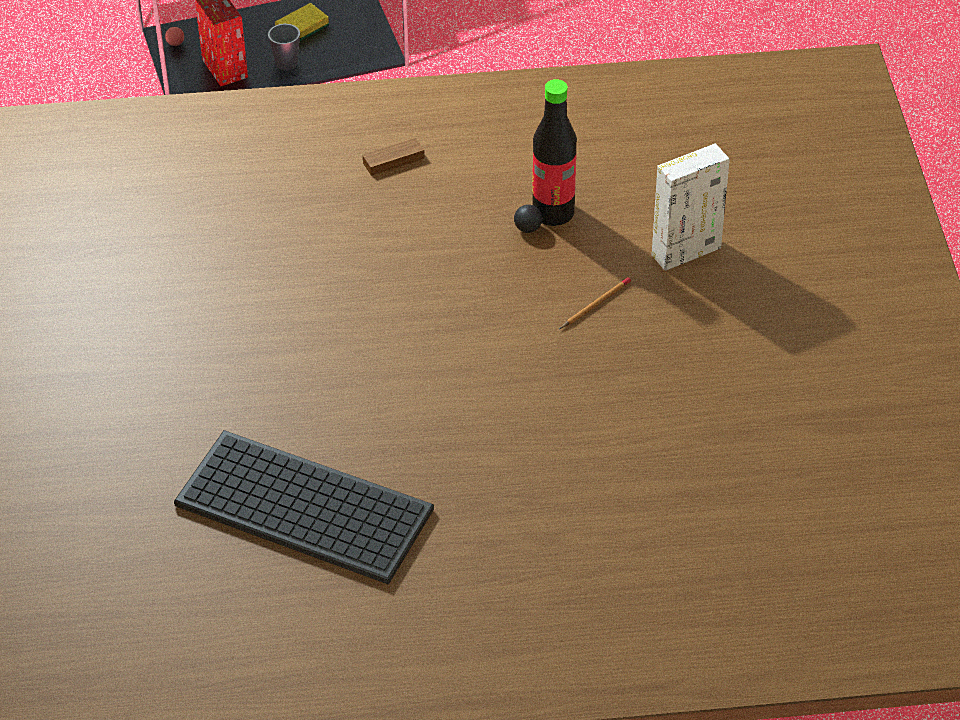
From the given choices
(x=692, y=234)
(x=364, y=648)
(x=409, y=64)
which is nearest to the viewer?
(x=364, y=648)

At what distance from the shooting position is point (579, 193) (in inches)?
130.46

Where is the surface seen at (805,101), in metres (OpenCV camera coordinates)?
(0.484, -0.384, 3.445)

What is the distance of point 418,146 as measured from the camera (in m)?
3.359

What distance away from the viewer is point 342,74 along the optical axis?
4.831 meters

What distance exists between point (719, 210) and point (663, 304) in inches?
5.95

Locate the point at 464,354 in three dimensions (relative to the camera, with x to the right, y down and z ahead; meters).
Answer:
(-0.021, -0.007, 3.103)

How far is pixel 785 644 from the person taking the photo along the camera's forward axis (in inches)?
109.38

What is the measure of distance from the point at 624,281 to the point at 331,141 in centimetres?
51.1

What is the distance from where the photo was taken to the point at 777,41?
4906mm

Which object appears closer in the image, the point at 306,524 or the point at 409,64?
the point at 306,524

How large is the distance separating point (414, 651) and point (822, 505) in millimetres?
556

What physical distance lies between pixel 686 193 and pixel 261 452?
0.670 m

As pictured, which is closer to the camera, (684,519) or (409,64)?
(684,519)

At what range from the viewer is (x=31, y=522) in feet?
9.556

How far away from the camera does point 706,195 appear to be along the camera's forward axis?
123.60 inches

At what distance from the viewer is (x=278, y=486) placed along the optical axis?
2.928 m
